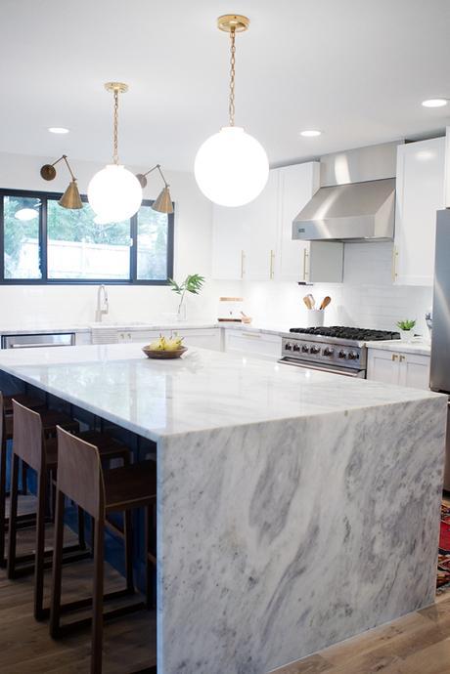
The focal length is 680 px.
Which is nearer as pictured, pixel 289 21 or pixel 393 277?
pixel 289 21

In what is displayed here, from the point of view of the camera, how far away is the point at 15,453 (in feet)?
9.88

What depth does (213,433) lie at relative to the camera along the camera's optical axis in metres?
2.15

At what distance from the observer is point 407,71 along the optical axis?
3500 mm

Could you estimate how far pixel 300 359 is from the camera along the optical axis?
18.4 ft

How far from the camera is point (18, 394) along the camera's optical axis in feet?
13.7

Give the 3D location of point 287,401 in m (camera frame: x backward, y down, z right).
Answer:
(-2.60, 0.25, 0.24)

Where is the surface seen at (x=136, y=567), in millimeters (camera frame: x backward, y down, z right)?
(-2994, 1017, -391)

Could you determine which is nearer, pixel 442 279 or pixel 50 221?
pixel 442 279

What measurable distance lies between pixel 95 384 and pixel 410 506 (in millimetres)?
1406

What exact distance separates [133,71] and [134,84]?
9.0 inches

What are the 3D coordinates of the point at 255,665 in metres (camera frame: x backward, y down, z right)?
(-2.35, 1.14, 0.11)

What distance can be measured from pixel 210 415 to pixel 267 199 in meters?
4.22

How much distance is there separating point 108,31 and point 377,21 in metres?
1.18

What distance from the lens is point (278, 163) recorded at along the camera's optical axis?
20.5 feet

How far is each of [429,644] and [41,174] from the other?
4978 millimetres

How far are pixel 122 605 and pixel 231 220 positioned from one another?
14.9ft

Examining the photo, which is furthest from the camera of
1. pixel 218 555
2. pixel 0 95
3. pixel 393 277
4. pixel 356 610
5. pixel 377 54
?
pixel 393 277

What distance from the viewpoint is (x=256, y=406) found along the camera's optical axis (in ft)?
8.17

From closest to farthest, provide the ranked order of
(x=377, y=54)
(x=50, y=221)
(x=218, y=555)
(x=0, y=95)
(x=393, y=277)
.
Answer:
(x=218, y=555)
(x=377, y=54)
(x=0, y=95)
(x=393, y=277)
(x=50, y=221)

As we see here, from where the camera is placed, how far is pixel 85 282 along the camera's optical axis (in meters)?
6.48

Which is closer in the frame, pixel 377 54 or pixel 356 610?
pixel 356 610

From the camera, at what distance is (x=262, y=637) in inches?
92.7
